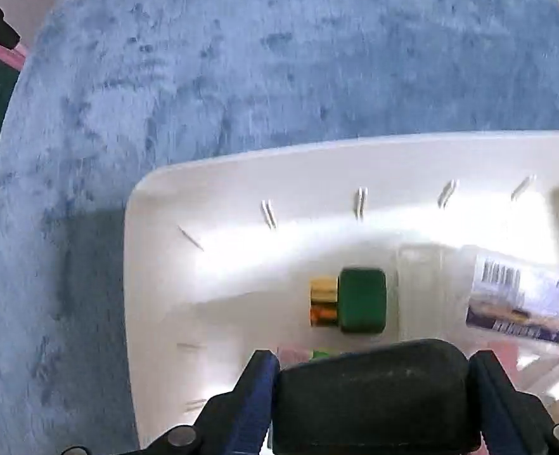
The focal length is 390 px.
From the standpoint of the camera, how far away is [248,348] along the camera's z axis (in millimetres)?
238

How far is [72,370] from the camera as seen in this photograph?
24.8 centimetres

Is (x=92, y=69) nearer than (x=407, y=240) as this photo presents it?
No

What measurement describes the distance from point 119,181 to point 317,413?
10.16 inches

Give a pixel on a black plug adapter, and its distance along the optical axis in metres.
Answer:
[369,408], 0.090 metres

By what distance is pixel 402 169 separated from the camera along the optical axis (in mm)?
206

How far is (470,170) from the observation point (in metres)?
0.21

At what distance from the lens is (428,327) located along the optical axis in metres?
0.22

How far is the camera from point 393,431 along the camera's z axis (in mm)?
85

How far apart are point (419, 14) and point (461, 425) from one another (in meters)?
0.36

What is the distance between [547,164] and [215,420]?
0.23m

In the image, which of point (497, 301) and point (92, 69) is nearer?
point (497, 301)

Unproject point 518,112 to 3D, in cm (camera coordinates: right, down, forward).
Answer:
(19.5, -10.2, 27.4)

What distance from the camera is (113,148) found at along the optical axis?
1.004 feet

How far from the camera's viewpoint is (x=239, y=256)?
0.26 metres

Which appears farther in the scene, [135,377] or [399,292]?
[399,292]

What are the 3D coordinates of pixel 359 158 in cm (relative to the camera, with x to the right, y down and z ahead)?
(4.0, -3.5, 19.3)

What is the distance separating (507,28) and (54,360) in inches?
19.80
